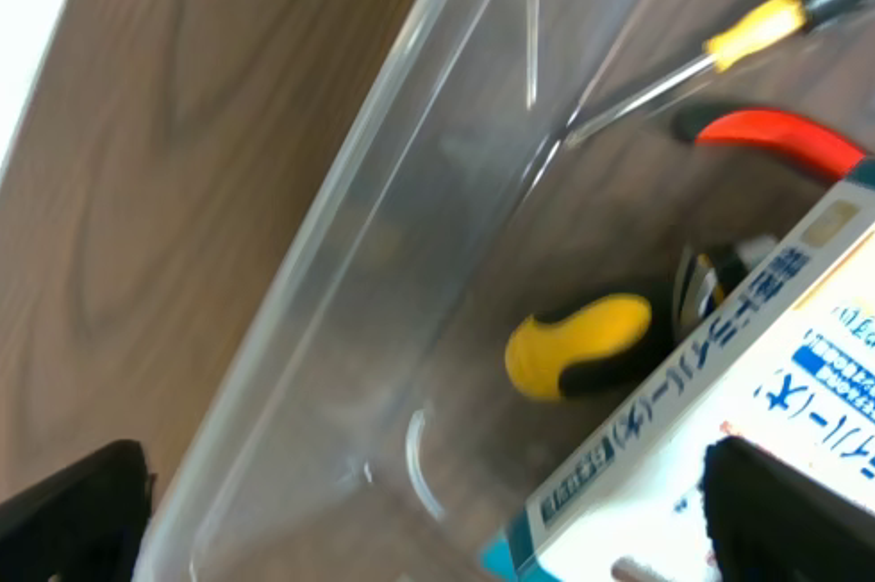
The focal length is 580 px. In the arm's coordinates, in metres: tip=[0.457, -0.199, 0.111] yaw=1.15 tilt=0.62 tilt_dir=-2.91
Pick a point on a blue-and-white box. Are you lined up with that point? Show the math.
Blue-and-white box: pixel (843, 365)
Going straight down, the gripper lands at: (547, 384)
Error right in the picture ≈ 0.069 m
Error up in the picture ≈ 0.013 m
Picture right, in the arm's axes = (cos(yaw), sin(yaw)) = (cos(1.15), sin(1.15)) = (0.408, 0.913)
Picture up, in the arm's axes = (-sin(yaw), cos(yaw)) = (-0.913, 0.408)
Move = error right × picture right + error up × picture up = 0.069 × (0.408, 0.913) + 0.013 × (-0.913, 0.408) = (0.016, 0.068) m
Goal = tip + move = (0.457, -0.199) + (0.016, 0.068) = (0.473, -0.131) m
Length of the move = √(0.016² + 0.068²) = 0.070 m
Lined up (within 0.02 m)? 0.070 ≥ 0.02, so no
